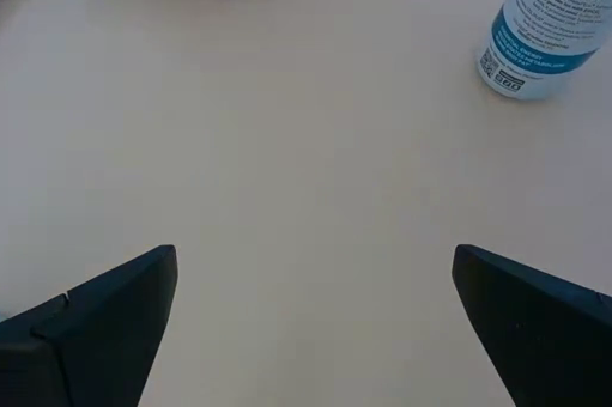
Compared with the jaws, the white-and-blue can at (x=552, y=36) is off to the right.
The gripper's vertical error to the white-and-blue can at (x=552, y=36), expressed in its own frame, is 0.06 meters up.
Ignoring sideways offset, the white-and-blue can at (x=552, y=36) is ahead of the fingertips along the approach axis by 0.11 meters.
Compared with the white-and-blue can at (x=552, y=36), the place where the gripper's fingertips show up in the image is lower.
